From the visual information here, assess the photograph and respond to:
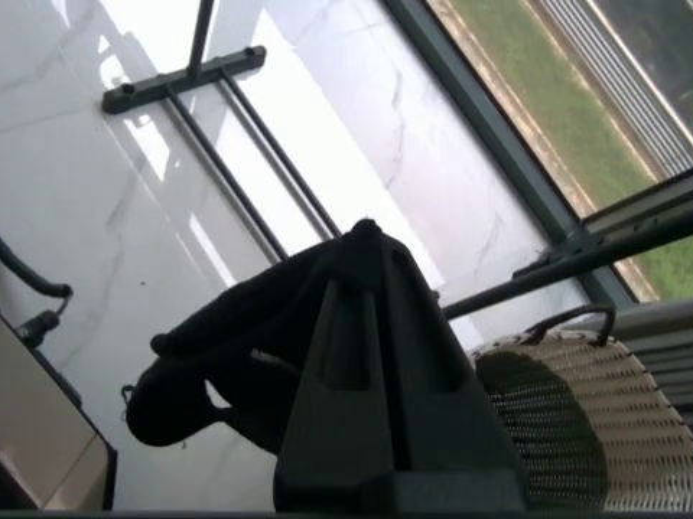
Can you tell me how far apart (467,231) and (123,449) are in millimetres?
930

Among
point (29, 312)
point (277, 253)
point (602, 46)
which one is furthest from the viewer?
point (602, 46)

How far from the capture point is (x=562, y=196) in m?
1.33

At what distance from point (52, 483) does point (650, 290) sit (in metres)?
1.40

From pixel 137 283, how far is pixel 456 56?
1066 millimetres

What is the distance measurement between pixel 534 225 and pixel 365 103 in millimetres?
590

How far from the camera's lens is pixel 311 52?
3.930 ft

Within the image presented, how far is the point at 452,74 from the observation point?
1.32 m

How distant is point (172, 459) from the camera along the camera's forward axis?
2.567 ft

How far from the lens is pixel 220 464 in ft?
2.66

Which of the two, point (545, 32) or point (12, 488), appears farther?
point (545, 32)

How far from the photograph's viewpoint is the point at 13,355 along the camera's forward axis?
0.53m

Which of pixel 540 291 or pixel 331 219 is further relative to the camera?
pixel 540 291

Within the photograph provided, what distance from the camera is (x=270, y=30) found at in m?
1.16

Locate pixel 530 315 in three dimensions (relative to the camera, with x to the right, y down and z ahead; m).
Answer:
(0.491, 0.148, 1.254)

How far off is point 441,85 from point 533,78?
0.858 ft

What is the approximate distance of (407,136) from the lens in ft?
4.12

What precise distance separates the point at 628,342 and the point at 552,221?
14.92 inches

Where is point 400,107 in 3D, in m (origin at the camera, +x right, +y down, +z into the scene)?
(0.148, -0.417, 1.278)

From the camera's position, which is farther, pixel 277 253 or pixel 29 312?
pixel 277 253

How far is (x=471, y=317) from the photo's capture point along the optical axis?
1.16 m

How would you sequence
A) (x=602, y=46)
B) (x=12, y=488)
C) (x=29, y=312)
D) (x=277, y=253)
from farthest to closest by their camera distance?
(x=602, y=46), (x=277, y=253), (x=29, y=312), (x=12, y=488)

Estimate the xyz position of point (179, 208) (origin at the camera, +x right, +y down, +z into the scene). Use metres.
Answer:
(-0.334, -0.103, 0.921)
